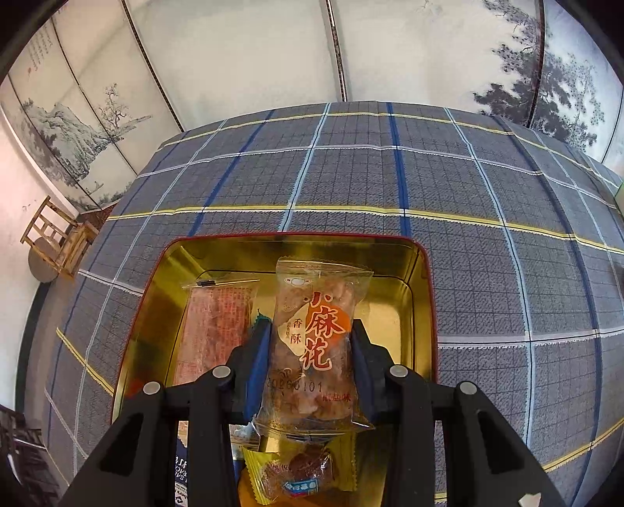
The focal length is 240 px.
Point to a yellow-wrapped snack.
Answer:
(300, 472)

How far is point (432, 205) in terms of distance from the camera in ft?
0.640

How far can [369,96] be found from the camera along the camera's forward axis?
450mm

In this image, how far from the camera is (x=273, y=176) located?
0.838ft

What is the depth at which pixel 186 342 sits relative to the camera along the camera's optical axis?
0.383 feet

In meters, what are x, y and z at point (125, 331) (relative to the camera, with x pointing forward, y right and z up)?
(0.182, -0.186, -0.066)

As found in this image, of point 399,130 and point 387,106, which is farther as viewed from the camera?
point 387,106

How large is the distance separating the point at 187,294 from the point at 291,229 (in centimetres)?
10.5

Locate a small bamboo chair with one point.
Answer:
(59, 238)

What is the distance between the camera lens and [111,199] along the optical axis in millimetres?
1001

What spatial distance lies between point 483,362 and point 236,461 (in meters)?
0.164

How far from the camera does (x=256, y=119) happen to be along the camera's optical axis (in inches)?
14.47

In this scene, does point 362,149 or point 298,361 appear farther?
point 362,149

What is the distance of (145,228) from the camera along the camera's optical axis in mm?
260

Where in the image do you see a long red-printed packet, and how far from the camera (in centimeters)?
(215,328), 12.2 centimeters

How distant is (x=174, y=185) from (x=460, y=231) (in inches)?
14.35

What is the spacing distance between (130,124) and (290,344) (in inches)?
39.33

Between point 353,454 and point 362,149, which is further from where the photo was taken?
point 362,149

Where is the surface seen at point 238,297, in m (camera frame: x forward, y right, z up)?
(0.134, -0.042, -0.019)

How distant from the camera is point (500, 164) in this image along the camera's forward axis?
21.4 centimetres
